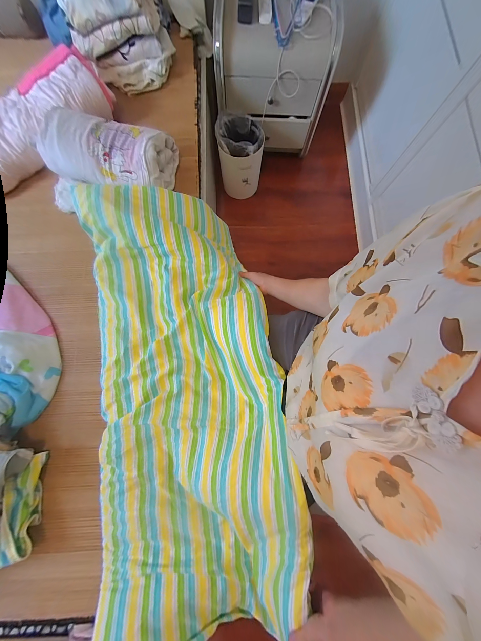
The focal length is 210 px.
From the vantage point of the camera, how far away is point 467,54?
36.96 inches

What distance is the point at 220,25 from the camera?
0.78 meters

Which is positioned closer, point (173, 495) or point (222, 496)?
point (222, 496)

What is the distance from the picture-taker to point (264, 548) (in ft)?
1.47

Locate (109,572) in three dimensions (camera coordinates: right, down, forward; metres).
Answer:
(-0.292, 0.563, 0.458)

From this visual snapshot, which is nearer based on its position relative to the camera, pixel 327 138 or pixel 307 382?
pixel 307 382

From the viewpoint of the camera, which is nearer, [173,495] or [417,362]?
[417,362]

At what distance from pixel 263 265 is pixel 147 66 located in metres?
0.85

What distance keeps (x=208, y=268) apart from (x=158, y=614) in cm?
77.9

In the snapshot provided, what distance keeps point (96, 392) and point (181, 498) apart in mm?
357

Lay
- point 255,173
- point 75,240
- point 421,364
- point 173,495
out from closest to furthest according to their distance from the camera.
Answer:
point 421,364
point 173,495
point 75,240
point 255,173

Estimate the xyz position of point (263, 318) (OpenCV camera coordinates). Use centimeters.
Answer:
(5.9, -0.6, 52.0)

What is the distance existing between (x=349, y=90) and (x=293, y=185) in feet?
2.15

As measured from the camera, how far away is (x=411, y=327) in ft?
0.67

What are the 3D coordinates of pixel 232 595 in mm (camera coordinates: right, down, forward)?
(-18, 639, 477)

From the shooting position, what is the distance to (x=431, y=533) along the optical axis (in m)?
0.15

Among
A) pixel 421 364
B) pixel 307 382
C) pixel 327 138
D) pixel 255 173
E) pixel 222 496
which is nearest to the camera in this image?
pixel 421 364

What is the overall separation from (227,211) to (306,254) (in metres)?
0.48

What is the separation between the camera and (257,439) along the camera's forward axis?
0.47 meters

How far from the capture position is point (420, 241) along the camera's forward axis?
0.710ft

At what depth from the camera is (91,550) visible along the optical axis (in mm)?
498

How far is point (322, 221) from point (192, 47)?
92.2cm

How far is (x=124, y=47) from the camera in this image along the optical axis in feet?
2.34
